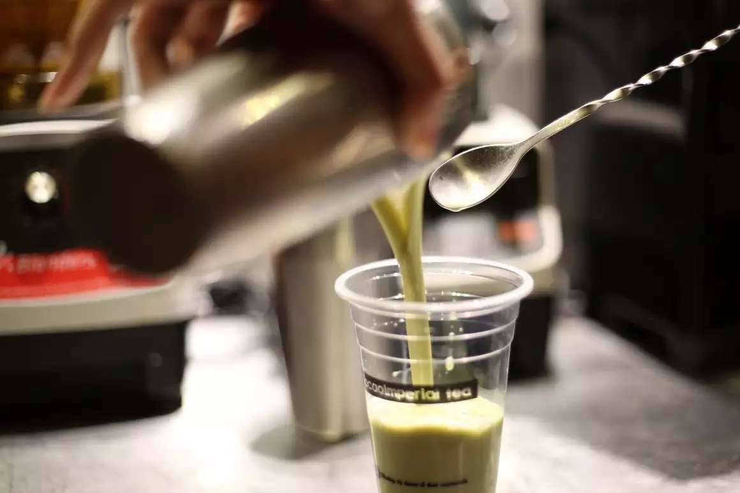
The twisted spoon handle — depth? 61.5 cm
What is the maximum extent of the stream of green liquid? 9.4 cm
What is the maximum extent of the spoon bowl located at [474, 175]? 4.9 cm
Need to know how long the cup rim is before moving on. 9.2 cm
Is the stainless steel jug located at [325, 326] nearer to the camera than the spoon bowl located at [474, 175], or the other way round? the spoon bowl
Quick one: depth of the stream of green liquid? 61.4 cm
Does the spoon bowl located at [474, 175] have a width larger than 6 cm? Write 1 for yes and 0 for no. 0
